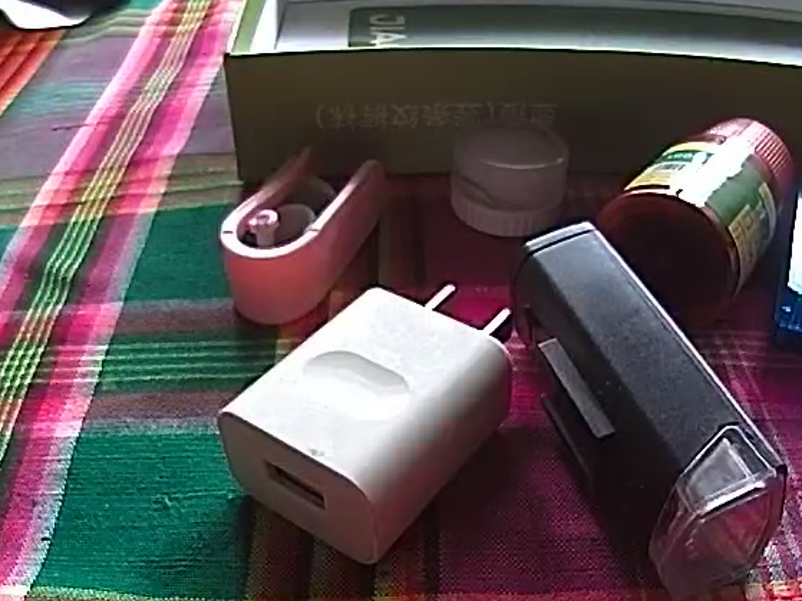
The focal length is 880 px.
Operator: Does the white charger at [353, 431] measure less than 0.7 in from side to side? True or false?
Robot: false
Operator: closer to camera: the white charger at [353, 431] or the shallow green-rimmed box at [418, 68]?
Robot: The white charger sits closer.
